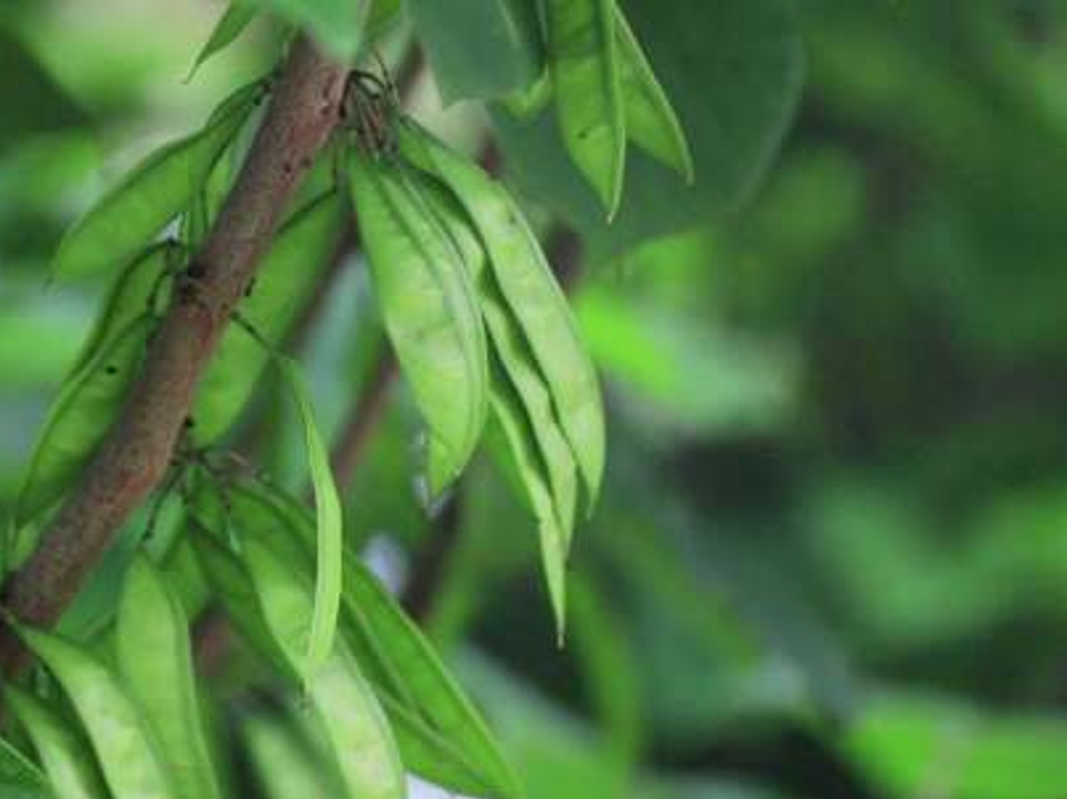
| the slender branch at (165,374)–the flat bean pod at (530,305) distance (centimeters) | 7.8 |
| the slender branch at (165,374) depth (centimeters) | 85.5 |
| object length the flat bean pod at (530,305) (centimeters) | 8.7 |
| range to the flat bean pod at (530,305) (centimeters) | 84.3 |
